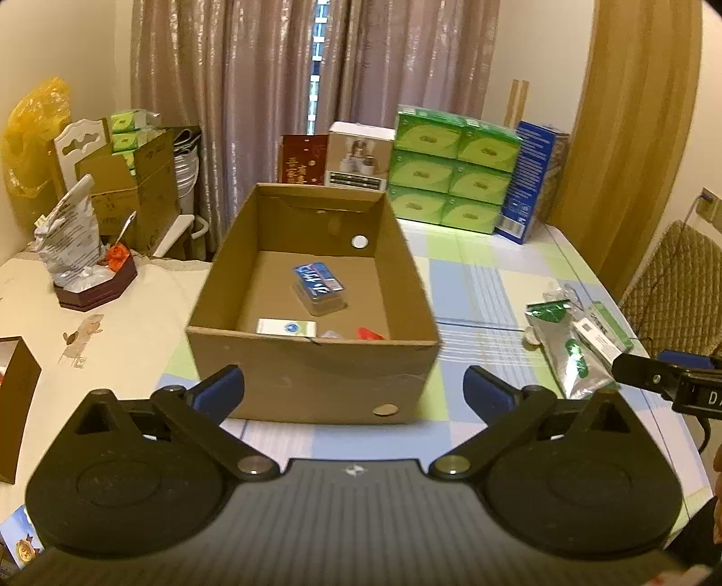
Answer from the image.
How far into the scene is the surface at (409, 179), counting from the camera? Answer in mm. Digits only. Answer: 670
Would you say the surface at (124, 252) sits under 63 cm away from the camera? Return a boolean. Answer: False
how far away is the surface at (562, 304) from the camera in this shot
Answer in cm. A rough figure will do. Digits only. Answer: 48
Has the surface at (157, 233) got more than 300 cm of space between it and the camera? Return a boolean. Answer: False
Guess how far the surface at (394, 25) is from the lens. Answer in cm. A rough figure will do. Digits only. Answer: 115
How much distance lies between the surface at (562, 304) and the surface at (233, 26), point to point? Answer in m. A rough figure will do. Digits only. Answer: 1.65
